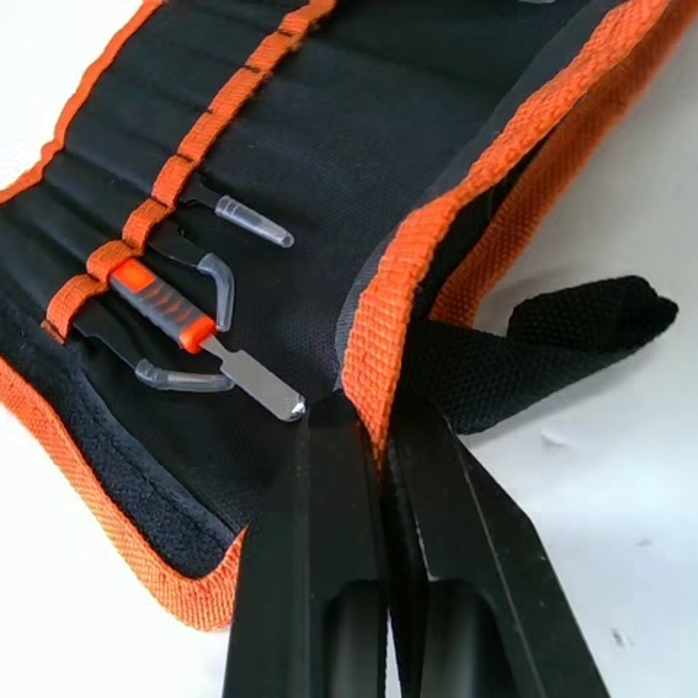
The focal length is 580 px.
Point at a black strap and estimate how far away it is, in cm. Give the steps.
Position in the image: (567, 333)
Edge pixels: (527, 300), (549, 395)
Size in pixels = √((549 - 527)² + (395 - 300)²) = 98 px
Real size ≈ 1.9 cm
Distance = focal length · real size / size in pixels = 580 · 1.9 / 98 = 11.2 cm
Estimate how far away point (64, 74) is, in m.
0.224
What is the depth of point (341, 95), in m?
0.163
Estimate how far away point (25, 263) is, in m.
0.173
